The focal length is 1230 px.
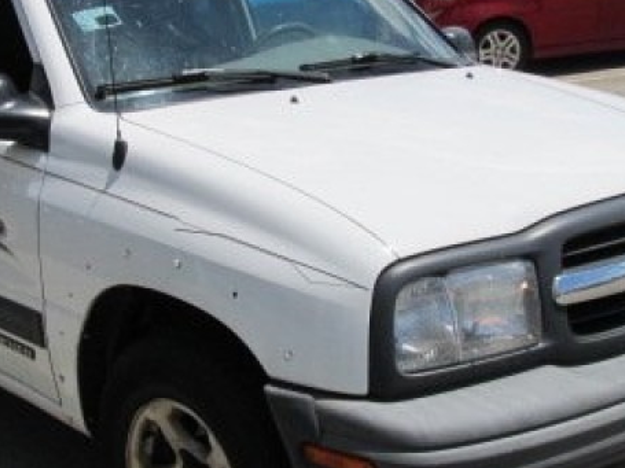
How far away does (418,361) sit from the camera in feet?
8.87

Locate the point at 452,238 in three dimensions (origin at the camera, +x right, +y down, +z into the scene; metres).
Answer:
(0.31, 0.01, 2.74)

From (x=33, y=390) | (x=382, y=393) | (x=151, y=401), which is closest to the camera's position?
(x=382, y=393)

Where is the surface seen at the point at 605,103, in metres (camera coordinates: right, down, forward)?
(0.89, -0.40, 3.78)

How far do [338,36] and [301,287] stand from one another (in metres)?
1.61

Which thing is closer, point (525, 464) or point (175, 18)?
point (525, 464)

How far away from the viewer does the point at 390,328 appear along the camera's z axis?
264cm

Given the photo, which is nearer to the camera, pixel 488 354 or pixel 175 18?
pixel 488 354

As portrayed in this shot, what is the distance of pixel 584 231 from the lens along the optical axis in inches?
113

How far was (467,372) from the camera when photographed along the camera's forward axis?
108 inches

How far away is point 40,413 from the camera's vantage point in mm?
4844

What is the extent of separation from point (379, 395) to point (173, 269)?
627mm

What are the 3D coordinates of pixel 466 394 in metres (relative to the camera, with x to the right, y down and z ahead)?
(0.34, 0.35, 2.71)

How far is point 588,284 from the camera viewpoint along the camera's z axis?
2873mm

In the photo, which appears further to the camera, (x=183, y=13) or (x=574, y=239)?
(x=183, y=13)

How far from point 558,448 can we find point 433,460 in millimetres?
300

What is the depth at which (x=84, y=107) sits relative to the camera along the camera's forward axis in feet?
11.1

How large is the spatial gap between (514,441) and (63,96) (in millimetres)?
1606

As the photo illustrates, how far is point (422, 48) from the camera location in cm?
426

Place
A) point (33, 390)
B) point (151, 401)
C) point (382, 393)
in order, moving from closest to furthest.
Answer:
point (382, 393), point (151, 401), point (33, 390)

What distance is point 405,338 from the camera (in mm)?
2689

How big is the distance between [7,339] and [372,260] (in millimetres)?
1515

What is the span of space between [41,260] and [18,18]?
76 centimetres
